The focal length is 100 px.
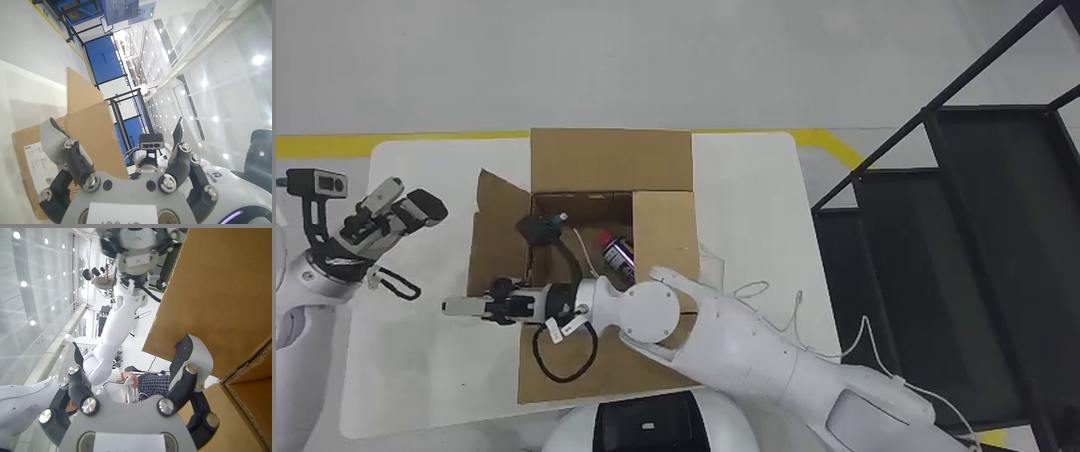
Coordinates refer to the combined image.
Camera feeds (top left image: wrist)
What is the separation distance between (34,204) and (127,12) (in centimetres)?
326.5

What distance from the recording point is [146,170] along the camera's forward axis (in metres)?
0.276

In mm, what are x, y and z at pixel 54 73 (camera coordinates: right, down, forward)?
(-1121, -598, 1465)

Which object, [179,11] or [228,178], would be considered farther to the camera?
[179,11]

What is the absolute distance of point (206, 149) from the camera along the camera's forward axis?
4374mm

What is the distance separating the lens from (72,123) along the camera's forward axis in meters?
0.232

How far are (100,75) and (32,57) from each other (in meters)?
2.150

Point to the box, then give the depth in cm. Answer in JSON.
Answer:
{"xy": [29, 157], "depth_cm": 21.4}

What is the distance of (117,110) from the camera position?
1.393 meters

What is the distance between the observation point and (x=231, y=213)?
10.86 inches

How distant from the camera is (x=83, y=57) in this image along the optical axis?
2996 millimetres

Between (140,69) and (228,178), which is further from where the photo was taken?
(140,69)

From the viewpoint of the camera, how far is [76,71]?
222.9 centimetres

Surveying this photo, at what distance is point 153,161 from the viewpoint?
301 mm

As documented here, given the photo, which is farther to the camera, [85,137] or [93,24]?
[93,24]

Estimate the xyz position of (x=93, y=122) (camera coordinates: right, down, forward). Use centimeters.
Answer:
(-8.7, 2.2, 23.9)

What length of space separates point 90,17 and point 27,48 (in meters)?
2.140

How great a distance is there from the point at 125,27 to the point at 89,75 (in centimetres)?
198.7
